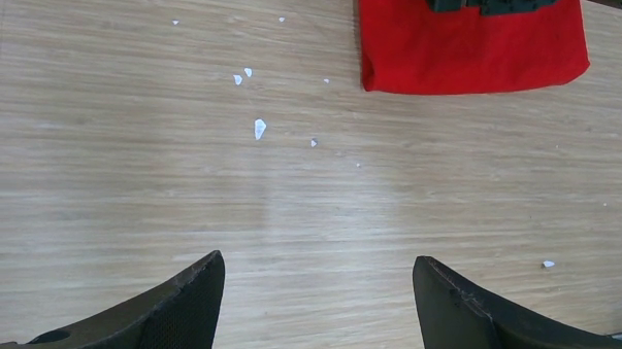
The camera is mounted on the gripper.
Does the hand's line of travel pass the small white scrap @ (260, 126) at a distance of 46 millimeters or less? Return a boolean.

False

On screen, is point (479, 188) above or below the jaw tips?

In the picture, point (479, 188) is above the jaw tips.

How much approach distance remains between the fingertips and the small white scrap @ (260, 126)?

Depth-wise, along the approach, the small white scrap @ (260, 126) lies in front of the fingers by 184 millimeters.

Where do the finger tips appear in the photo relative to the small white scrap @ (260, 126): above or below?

The finger tips appear below the small white scrap @ (260, 126) in the photo.

